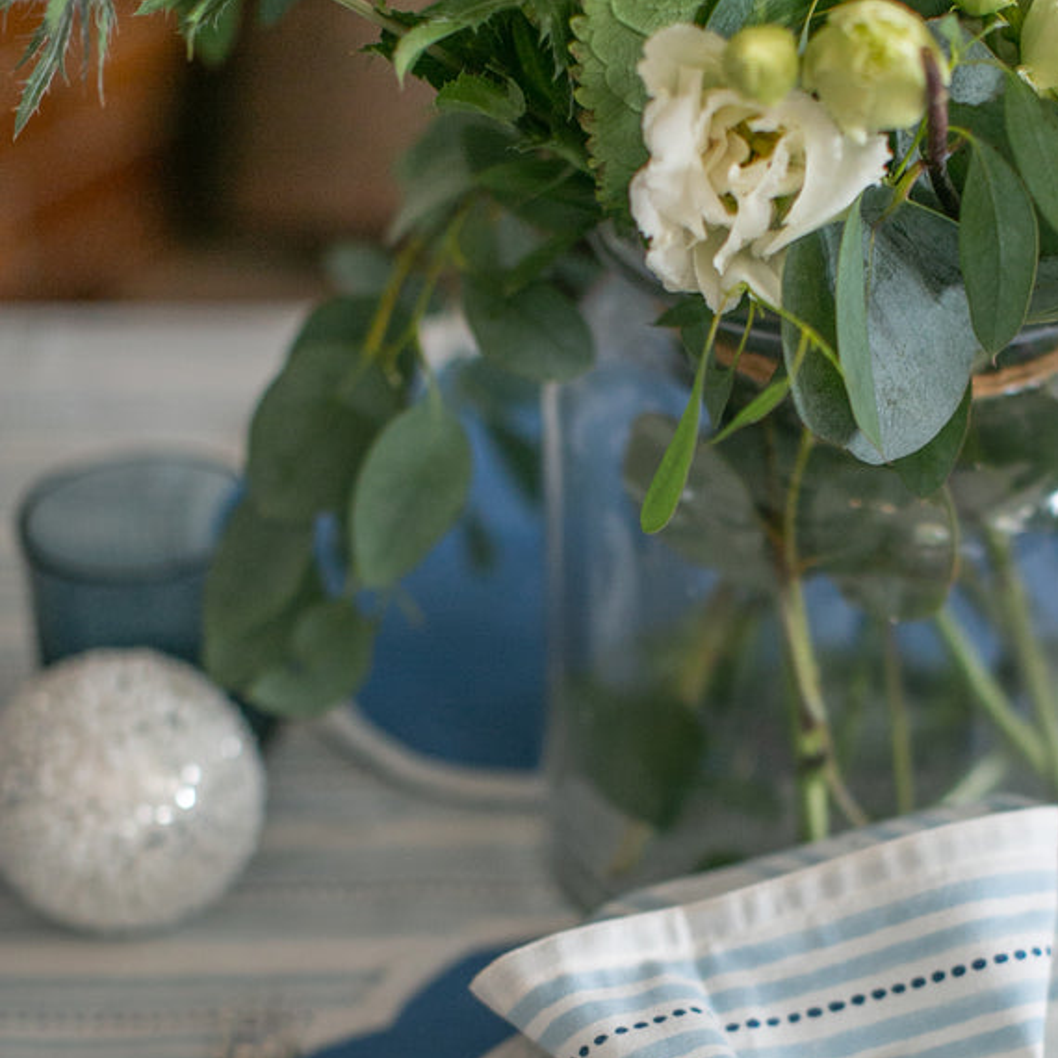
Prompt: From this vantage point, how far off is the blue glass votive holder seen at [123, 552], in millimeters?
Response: Looking through the camera, the blue glass votive holder seen at [123, 552] is about 917 mm away.

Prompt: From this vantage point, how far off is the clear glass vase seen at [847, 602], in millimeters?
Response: Looking through the camera, the clear glass vase seen at [847, 602] is about 775 mm away.

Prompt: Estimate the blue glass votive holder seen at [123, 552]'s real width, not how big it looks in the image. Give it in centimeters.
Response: The true width of the blue glass votive holder seen at [123, 552] is 7.7 cm.

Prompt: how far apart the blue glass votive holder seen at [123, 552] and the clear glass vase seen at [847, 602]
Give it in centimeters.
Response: The clear glass vase seen at [847, 602] lies at a distance from the blue glass votive holder seen at [123, 552] of about 29.1 cm.

